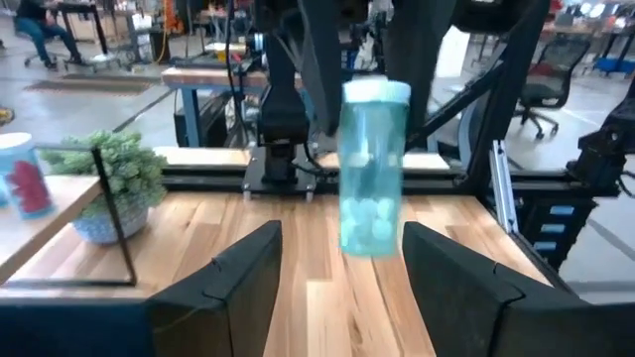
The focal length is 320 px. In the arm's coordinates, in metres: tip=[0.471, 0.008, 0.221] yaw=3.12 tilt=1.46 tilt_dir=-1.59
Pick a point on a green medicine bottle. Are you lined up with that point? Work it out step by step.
Green medicine bottle: at (373, 117)
Spot straight below the gripper: below the picture
Gap right in the picture ~ 0.008 m
Gap up in the picture ~ 0.027 m
Picture right, in the arm's axes = (cos(yaw), sin(yaw)) = (cos(3.12), sin(3.12)) = (-1.000, 0.022)
Picture up, in the arm's axes = (-sin(yaw), cos(yaw)) = (-0.022, -1.000)
Move = gap right * picture right + gap up * picture up = 0.008 * (-1.000, 0.022) + 0.027 * (-0.022, -1.000) = (-0.009, -0.027) m
Target = tip + move = (0.471, 0.008) + (-0.009, -0.027) = (0.462, -0.019) m
Length of the move = sqrt((-0.009)**2 + (-0.027)**2) = 0.028 m
Lined up (within 0.02 m)? 0.028 >= 0.02, so no
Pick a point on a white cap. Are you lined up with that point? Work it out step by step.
White cap: at (367, 89)
Spot straight below the gripper: below the picture
Gap right in the picture ~ 0.006 m
Gap up in the picture ~ 0.031 m
Picture right, in the arm's axes = (cos(yaw), sin(yaw)) = (cos(3.12), sin(3.12)) = (-1.000, 0.022)
Picture up, in the arm's axes = (-sin(yaw), cos(yaw)) = (-0.022, -1.000)
Move = gap right * picture right + gap up * picture up = 0.006 * (-1.000, 0.022) + 0.031 * (-0.022, -1.000) = (-0.007, -0.031) m
Target = tip + move = (0.471, 0.008) + (-0.007, -0.031) = (0.464, -0.023) m
Length of the move = sqrt((-0.007)**2 + (-0.031)**2) = 0.032 m
Lined up (within 0.02 m)? 0.032 >= 0.02, so no
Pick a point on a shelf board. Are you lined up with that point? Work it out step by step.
Shelf board: at (25, 234)
Spot straight below the gripper: below the picture
Gap right in the picture ~ -0.226 m
Gap up in the picture ~ 0.102 m
Picture right, in the arm's axes = (cos(yaw), sin(yaw)) = (cos(3.12), sin(3.12)) = (-1.000, 0.022)
Picture up, in the arm's axes = (-sin(yaw), cos(yaw)) = (-0.022, -1.000)
Move = gap right * picture right + gap up * picture up = -0.226 * (-1.000, 0.022) + 0.102 * (-0.022, -1.000) = (0.224, -0.107) m
Target = tip + move = (0.471, 0.008) + (0.224, -0.107) = (0.695, -0.099) m
Length of the move = sqrt(0.224**2 + (-0.107)**2) = 0.248 m
Lined up (within 0.02 m)? 0.248 >= 0.02, so no
